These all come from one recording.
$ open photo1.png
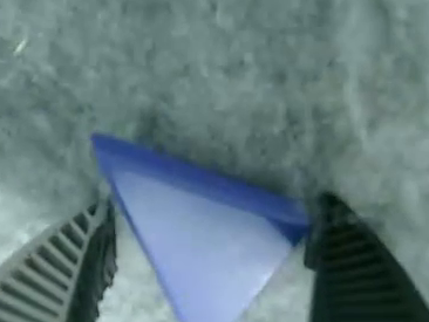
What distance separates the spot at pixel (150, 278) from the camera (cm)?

About 12.4 cm.

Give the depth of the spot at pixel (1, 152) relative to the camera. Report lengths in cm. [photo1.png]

About 10.3 cm.

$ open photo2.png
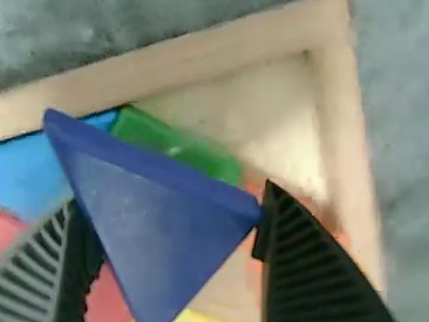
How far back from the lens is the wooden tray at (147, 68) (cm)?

About 12.4 cm.

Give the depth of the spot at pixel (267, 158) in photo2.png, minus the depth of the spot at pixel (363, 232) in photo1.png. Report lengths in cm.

3.6 cm.

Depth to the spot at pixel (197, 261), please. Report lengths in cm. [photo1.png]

About 11.4 cm.

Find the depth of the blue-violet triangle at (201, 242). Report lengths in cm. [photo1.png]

About 11.2 cm.

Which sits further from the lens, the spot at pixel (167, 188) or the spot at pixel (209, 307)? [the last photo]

The spot at pixel (209, 307).

